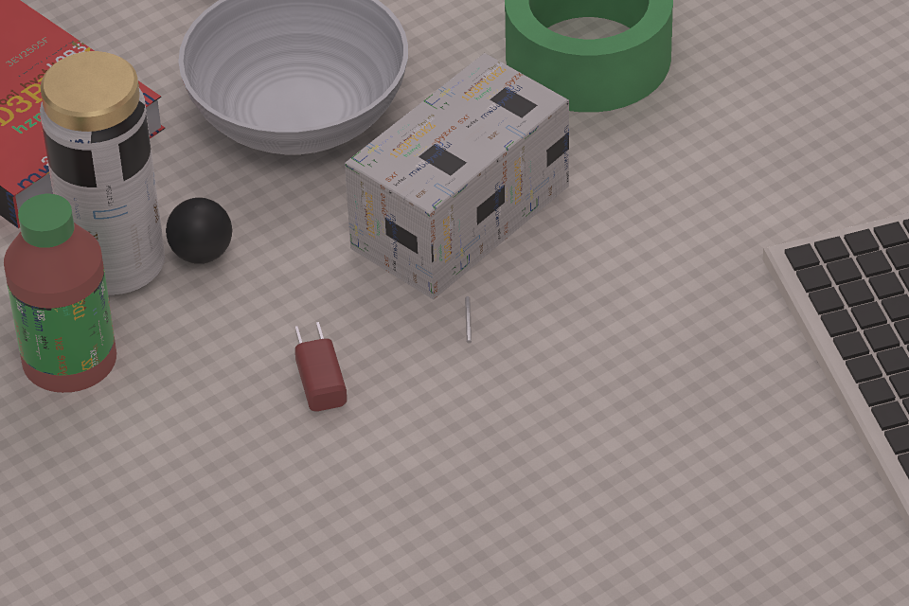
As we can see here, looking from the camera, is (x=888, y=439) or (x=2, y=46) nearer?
(x=888, y=439)

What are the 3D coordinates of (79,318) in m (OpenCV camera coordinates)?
(-0.213, 0.009, 1.792)

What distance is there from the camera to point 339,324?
1.864 m

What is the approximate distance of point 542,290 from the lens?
1879 millimetres

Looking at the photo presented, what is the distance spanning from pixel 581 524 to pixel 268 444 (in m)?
0.188

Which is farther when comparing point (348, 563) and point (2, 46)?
point (2, 46)

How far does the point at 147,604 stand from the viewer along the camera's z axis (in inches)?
67.78

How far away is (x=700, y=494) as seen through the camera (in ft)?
5.793

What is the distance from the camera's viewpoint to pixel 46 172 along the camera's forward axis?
1.919 meters

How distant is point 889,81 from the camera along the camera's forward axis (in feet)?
6.554

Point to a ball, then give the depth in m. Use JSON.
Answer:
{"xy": [199, 230], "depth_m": 1.873}

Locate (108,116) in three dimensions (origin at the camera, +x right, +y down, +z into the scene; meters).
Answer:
(-0.195, -0.105, 1.780)

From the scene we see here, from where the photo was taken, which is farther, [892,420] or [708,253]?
[708,253]

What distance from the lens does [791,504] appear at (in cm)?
175.9

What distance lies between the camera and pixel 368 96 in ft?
6.516

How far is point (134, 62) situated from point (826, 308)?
0.489 metres

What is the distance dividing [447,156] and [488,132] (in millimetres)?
32

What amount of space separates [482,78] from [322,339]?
196mm
